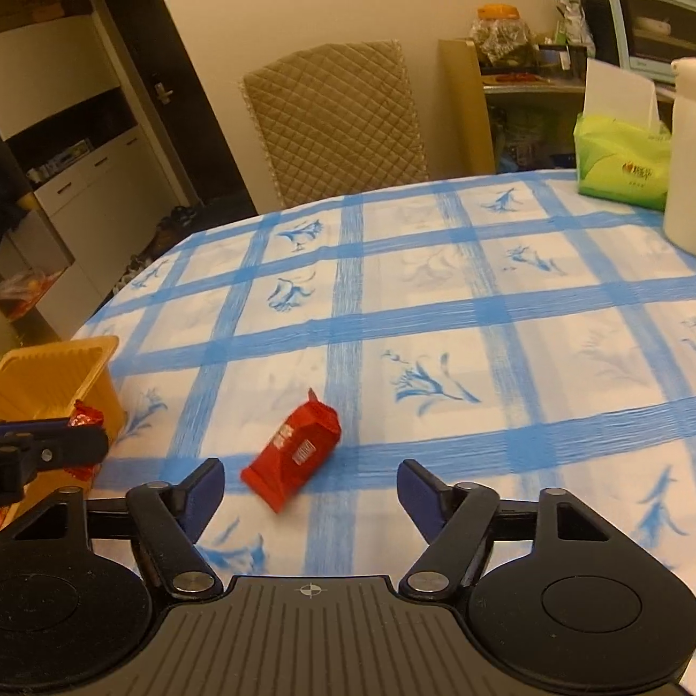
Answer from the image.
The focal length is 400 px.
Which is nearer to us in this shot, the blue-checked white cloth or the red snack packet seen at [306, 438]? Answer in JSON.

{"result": "red snack packet"}

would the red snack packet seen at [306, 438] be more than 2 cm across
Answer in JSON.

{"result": true}

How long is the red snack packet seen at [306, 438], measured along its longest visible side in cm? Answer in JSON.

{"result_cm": 6.4}

